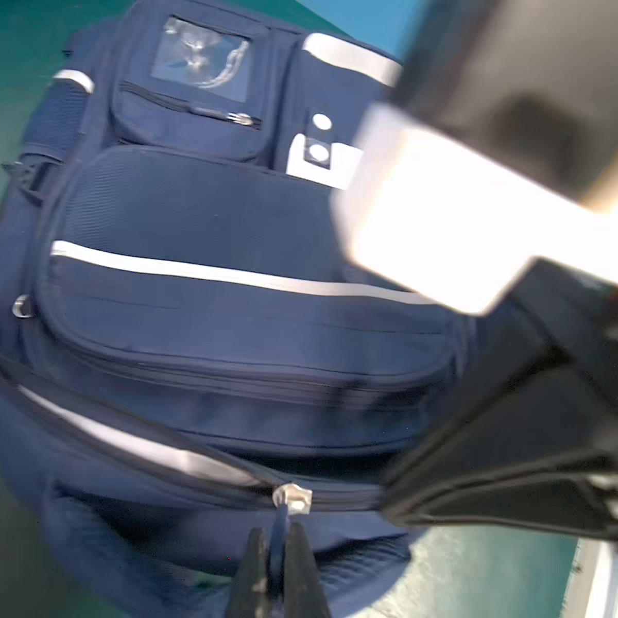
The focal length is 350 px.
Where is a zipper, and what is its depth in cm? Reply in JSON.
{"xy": [240, 119], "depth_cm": 25.0}
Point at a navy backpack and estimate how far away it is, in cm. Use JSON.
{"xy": [209, 376], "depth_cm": 15.5}
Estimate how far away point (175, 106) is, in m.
0.245
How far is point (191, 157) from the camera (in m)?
0.196
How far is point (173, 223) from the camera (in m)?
0.178
